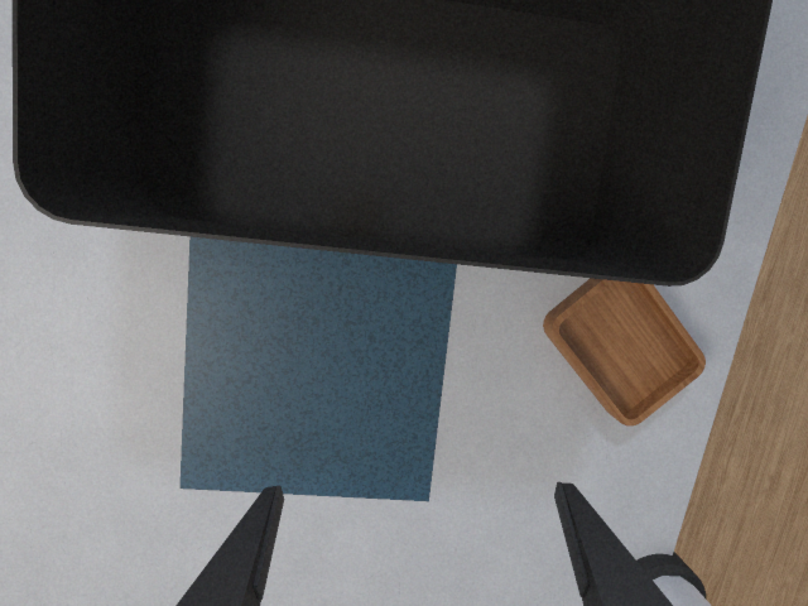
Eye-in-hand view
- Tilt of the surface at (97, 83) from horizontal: 90°
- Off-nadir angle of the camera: 10°
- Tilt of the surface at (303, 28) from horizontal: 0°
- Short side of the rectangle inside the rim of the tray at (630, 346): 9 centimetres
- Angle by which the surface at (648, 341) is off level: 0°
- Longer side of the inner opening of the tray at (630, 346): 12 centimetres
